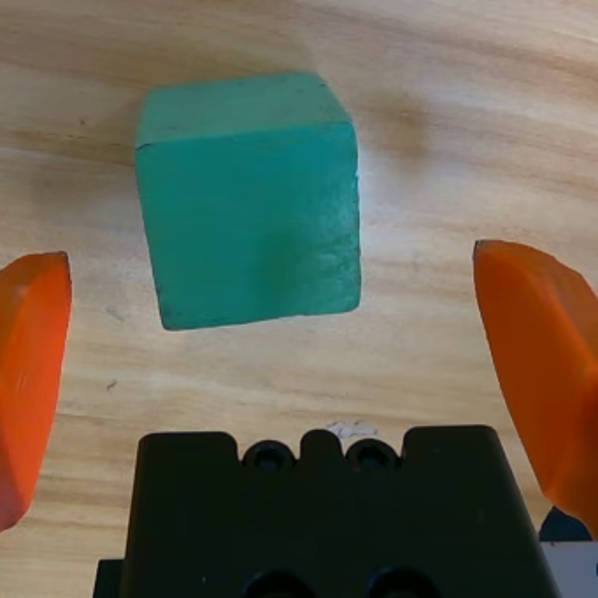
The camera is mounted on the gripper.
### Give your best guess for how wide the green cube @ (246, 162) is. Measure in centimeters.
Approx. 4.0 cm

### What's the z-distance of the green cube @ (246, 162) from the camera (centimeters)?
Approx. 12.4 cm

